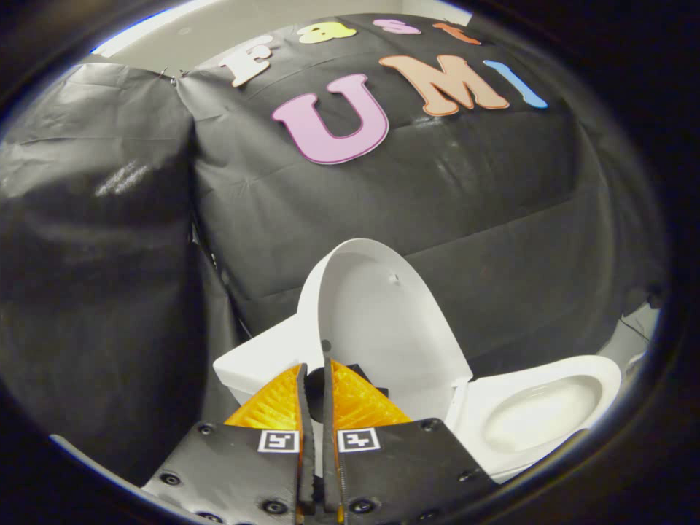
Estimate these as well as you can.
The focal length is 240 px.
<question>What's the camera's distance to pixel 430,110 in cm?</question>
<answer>50.5</answer>
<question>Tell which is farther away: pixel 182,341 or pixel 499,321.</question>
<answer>pixel 499,321</answer>
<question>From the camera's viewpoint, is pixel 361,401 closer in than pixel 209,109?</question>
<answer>Yes.</answer>
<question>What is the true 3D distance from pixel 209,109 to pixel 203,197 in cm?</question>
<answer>42.4</answer>
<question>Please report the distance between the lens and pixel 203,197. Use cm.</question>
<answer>61.3</answer>
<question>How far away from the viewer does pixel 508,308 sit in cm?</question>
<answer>59.1</answer>
